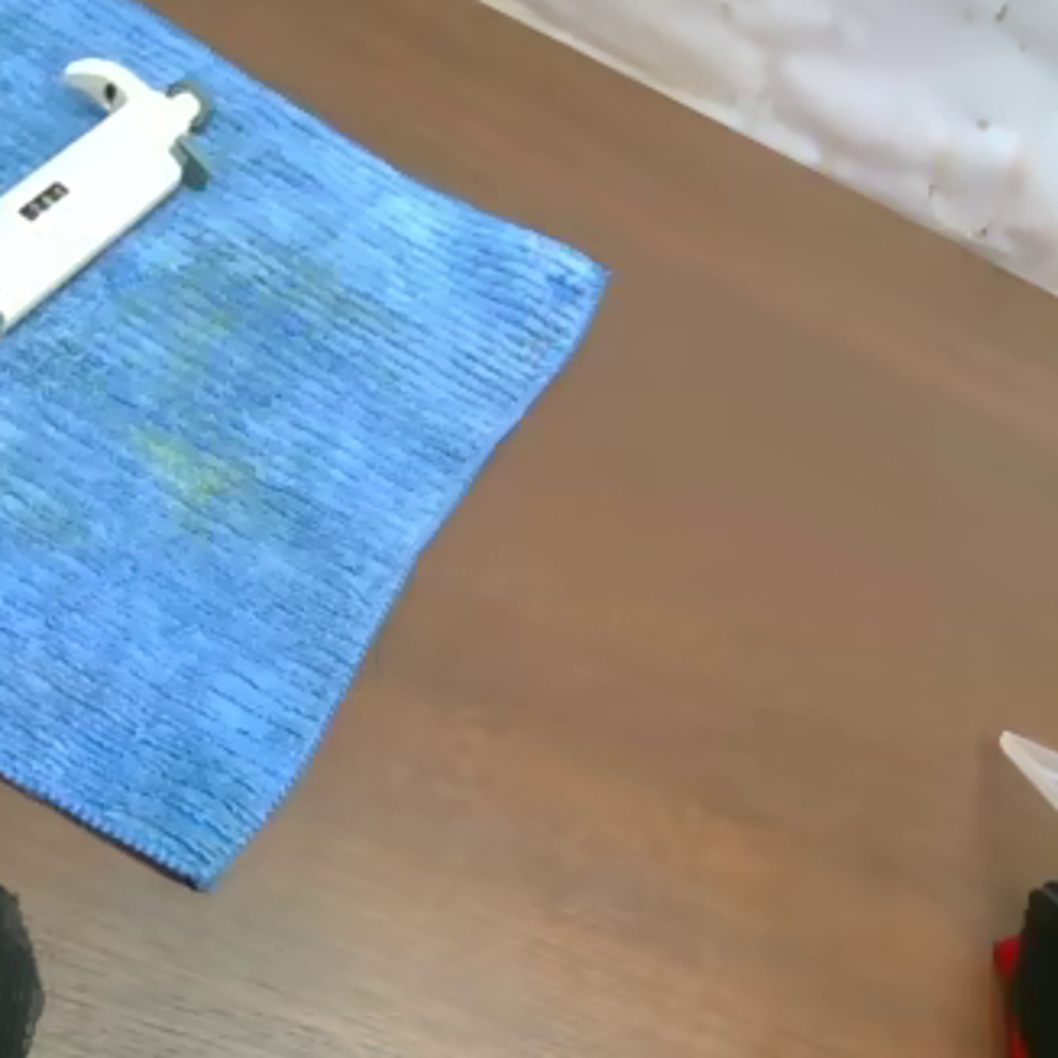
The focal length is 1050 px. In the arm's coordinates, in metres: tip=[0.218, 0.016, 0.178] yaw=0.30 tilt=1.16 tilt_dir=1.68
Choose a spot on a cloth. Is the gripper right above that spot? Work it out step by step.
Cloth: pixel (79, 558)
Where the gripper would land: below the image
Gap right in the image ≈ -0.068 m
Gap up in the image ≈ 0.149 m
Image right, in the arm's axes = (cos(yaw), sin(yaw)) = (cos(0.30), sin(0.30)) = (0.955, 0.296)
Image up, in the arm's axes = (-sin(yaw), cos(yaw)) = (-0.296, 0.955)
Move = gap right × image right + gap up × image up = -0.068 × (0.955, 0.296) + 0.149 × (-0.296, 0.955) = (-0.109, 0.122) m
Target = tip + move = (0.218, 0.016) + (-0.109, 0.122) = (0.109, 0.138) m
Distance to move = √((-0.109)² + 0.122²) = 0.164 m
Lined up (within 0.02 m)? 0.164 ≥ 0.02, so no
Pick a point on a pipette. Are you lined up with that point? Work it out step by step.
Pipette: pixel (14, 253)
Where the gripper would land: below the image
Gap right in the image ≈ -0.117 m
Gap up in the image ≈ 0.244 m
Image right, in the arm's axes = (cos(yaw), sin(yaw)) = (cos(0.30), sin(0.30)) = (0.955, 0.296)
Image up, in the arm's axes = (-sin(yaw), cos(yaw)) = (-0.296, 0.955)
Move = gap right × image right + gap up × image up = -0.117 × (0.955, 0.296) + 0.244 × (-0.296, 0.955) = (-0.184, 0.198) m
Target = tip + move = (0.218, 0.016) + (-0.184, 0.198) = (0.034, 0.214) m
Distance to move = √((-0.184)² + 0.198²) = 0.270 m
Lined up (within 0.02 m)? 0.270 ≥ 0.02, so no
